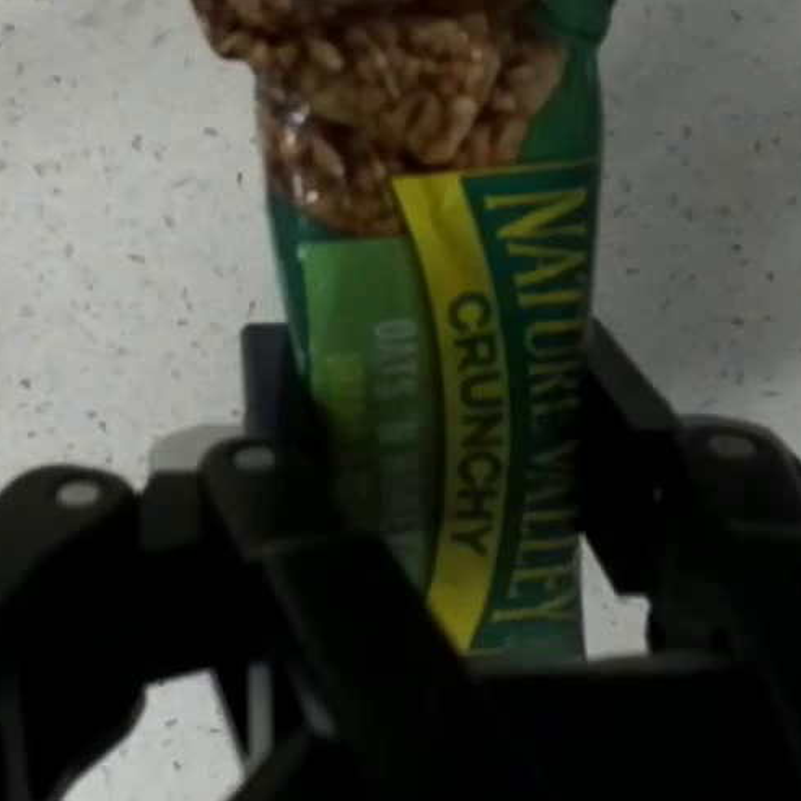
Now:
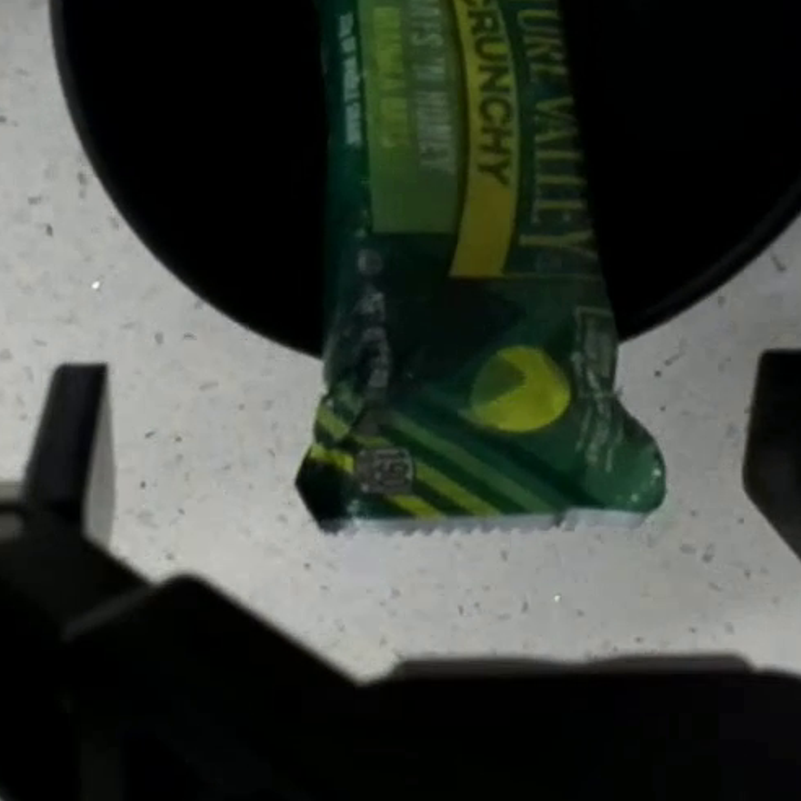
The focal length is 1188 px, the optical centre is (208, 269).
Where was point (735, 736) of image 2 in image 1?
on the gripper
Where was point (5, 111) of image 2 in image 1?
out of view
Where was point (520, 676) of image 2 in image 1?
on the gripper
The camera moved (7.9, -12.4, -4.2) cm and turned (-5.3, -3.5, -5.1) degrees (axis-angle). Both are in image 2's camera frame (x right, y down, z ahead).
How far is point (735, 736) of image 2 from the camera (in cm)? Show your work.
Same point in image 1: it moves with the camera, so can't triangulate
Depth by eye ≈ 8.7 cm
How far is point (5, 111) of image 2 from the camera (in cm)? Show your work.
Same point in image 1: out of view, so can't triangulate
Depth by eye ≈ 24.4 cm
